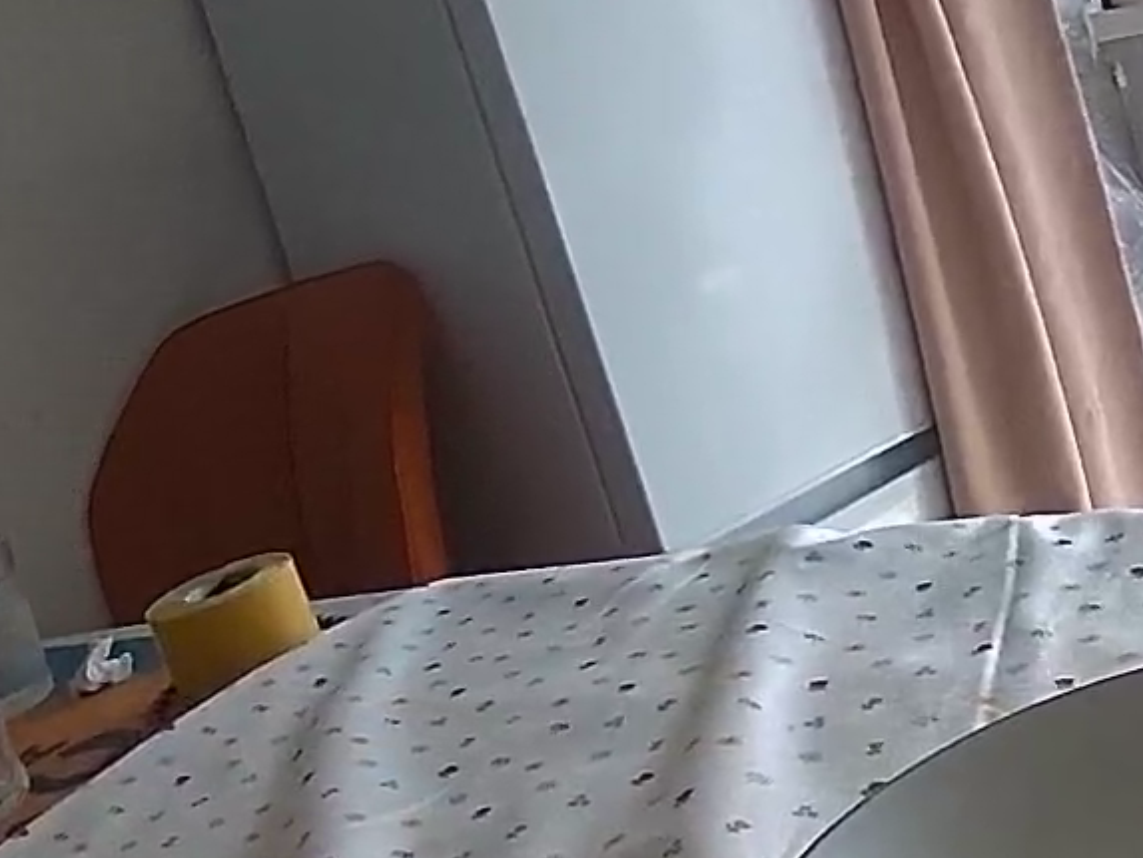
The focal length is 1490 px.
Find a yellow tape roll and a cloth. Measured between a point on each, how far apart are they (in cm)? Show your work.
Yellow tape roll: pixel (238, 617), depth: about 69.0 cm
Cloth: pixel (503, 815), depth: about 47.9 cm
Offset in the image plane: about 16.9 cm
Depth offset = 69.0 - 47.9 = 21.1 cm
Distance = sqrt(offset in the image plane^2 + depth offset^2) = sqrt(16.9^2 + 21.1^2) = 27.0 cm
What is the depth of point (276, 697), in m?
0.644
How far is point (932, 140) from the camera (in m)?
1.285
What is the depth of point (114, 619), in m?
1.457
